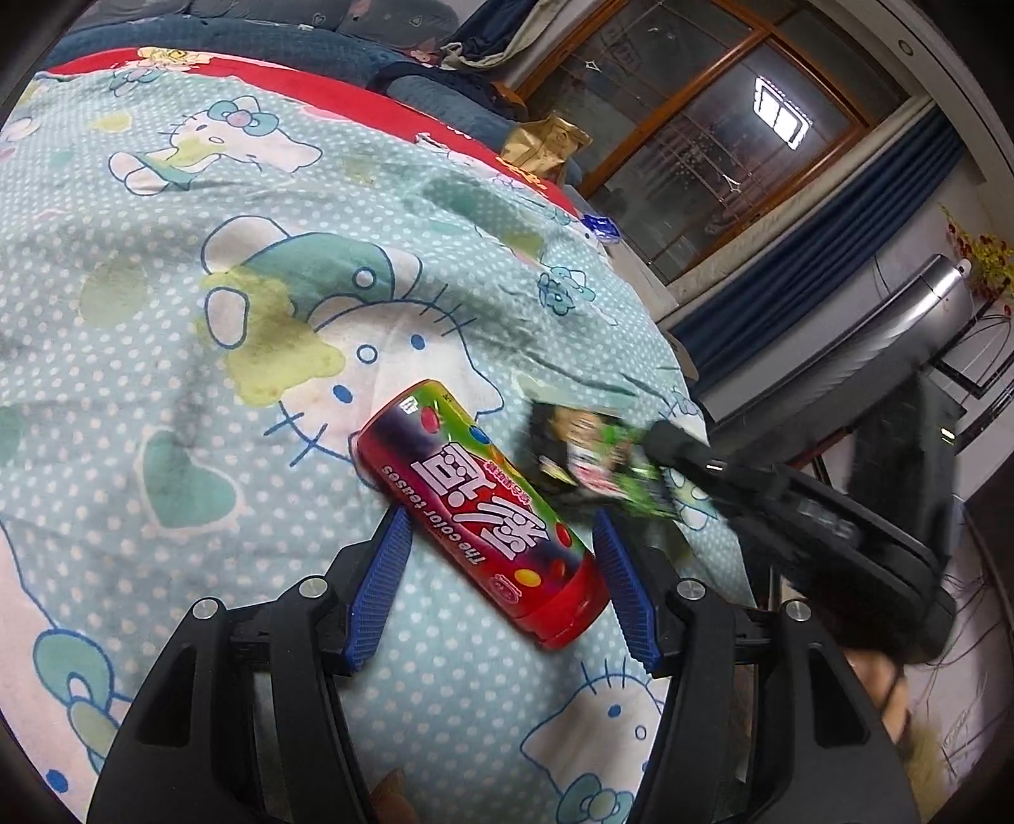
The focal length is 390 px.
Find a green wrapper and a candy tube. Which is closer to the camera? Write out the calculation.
Green wrapper: pixel (595, 462), depth ~ 14.2 cm
Candy tube: pixel (483, 506), depth ~ 10.6 cm
Comparison: 10.6 < 14.2
Answer: candy tube
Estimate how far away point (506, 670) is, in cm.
10.4
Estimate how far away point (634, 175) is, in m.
1.938
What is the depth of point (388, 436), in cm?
10.5
